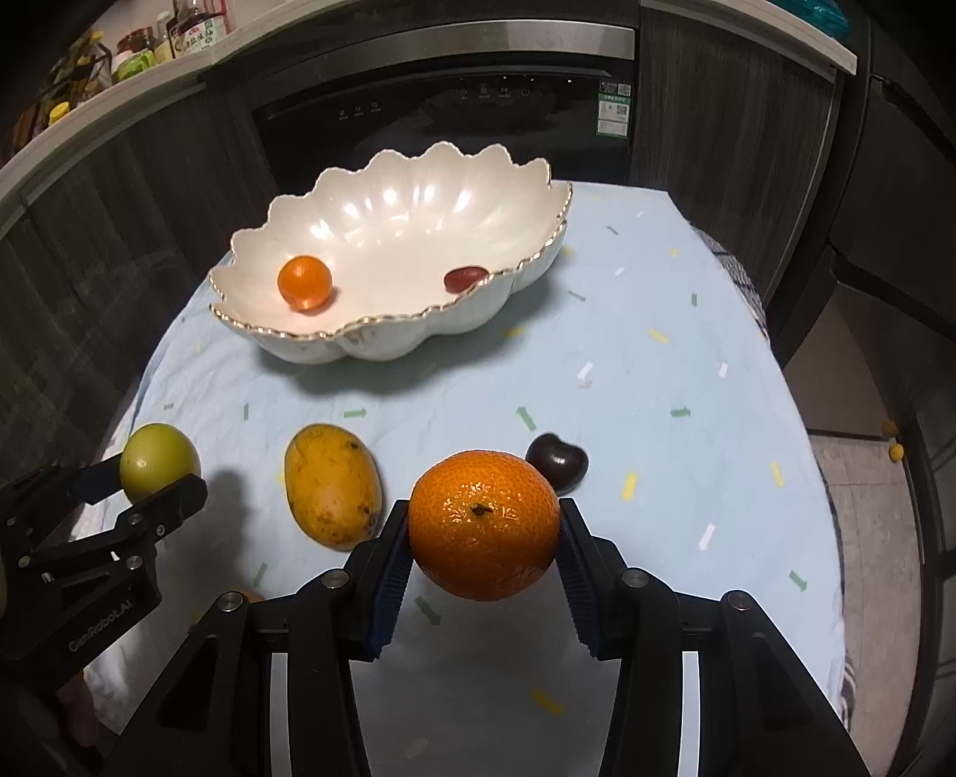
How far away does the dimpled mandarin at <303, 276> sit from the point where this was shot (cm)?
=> approx. 23.5 centimeters
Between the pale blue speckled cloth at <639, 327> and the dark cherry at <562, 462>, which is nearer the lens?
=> the dark cherry
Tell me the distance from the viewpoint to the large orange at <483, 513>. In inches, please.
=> approx. 3.6 inches
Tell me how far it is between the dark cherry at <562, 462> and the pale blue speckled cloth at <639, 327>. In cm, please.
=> approx. 12.6 centimeters
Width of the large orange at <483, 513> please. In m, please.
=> approx. 0.042 meters
